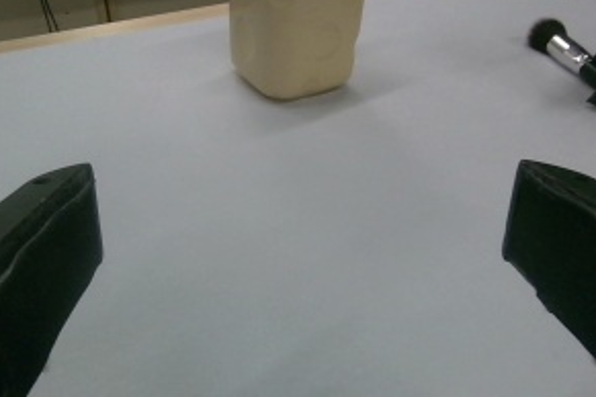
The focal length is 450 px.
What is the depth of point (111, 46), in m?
0.419
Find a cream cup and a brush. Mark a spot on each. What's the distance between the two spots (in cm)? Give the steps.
Cream cup: at (298, 7), depth ≈ 28.8 cm
Brush: at (558, 48), depth ≈ 39.9 cm
Offset in the image plane ≈ 24.5 cm
Depth offset = 39.9 − 28.8 = 11.1 cm
Straight-line distance = √(offset in the image plane² + depth offset²) = √(24.5² + 11.1²) = 26.9 cm
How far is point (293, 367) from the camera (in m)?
0.172
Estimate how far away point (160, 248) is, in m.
0.218
